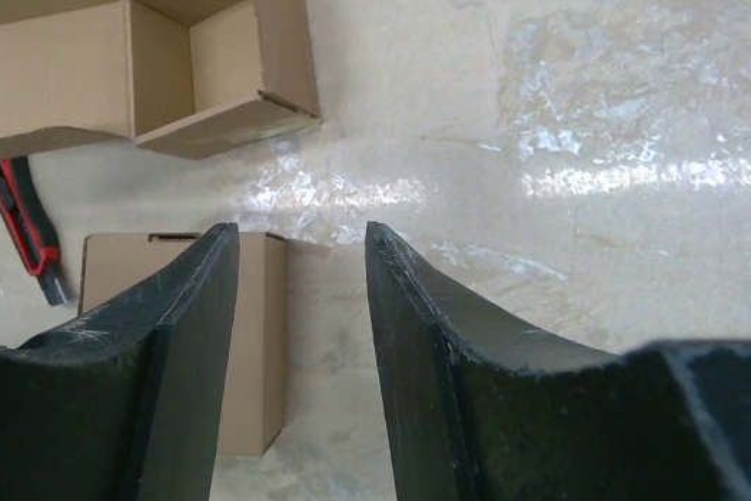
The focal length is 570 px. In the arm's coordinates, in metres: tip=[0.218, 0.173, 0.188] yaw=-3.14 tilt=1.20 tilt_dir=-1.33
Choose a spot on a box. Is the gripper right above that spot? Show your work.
Box: pixel (22, 60)
Going straight down, the gripper lands at: (473, 276)
Offset right in the picture ≈ -0.264 m
Offset up in the picture ≈ 0.144 m
Picture right, in the arm's axes = (cos(yaw), sin(yaw)) = (cos(-3.14), sin(-3.14)) = (-1.000, -0.002)
Picture up, in the arm's axes = (-sin(yaw), cos(yaw)) = (0.002, -1.000)
Move = offset right * picture right + offset up * picture up = -0.264 * (-1.000, -0.002) + 0.144 * (0.002, -1.000) = (0.264, -0.143) m
Target = tip + move = (0.218, 0.173) + (0.264, -0.143) = (0.482, 0.030) m
Distance to move = sqrt(0.264^2 + (-0.143)^2) = 0.300 m
Lined up (within 0.02 m)? 0.300 >= 0.02, so no
